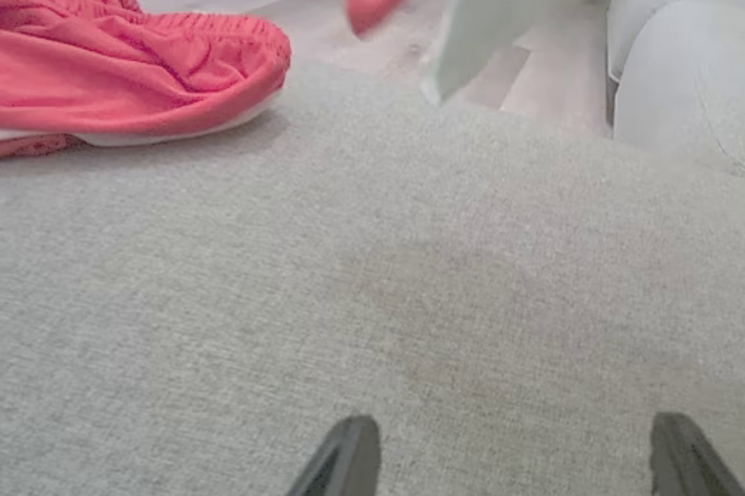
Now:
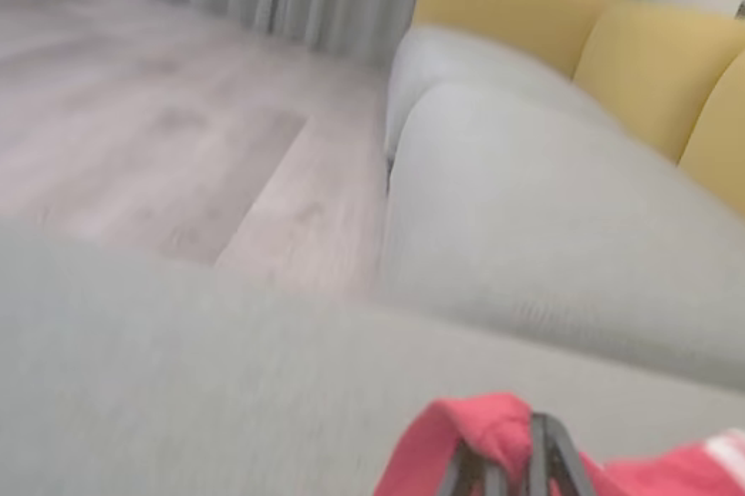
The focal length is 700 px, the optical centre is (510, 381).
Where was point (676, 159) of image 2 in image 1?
out of view
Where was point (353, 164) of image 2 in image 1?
[575, 92]
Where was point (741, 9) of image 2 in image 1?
out of view
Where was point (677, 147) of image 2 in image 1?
out of view
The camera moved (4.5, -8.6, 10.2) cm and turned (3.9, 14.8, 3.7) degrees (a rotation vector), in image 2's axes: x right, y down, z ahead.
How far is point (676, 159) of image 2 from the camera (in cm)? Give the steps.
In image 1: out of view, so can't triangulate
Estimated depth ≈ 166.9 cm
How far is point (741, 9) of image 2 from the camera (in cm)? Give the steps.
In image 1: out of view, so can't triangulate
Estimated depth ≈ 216.5 cm
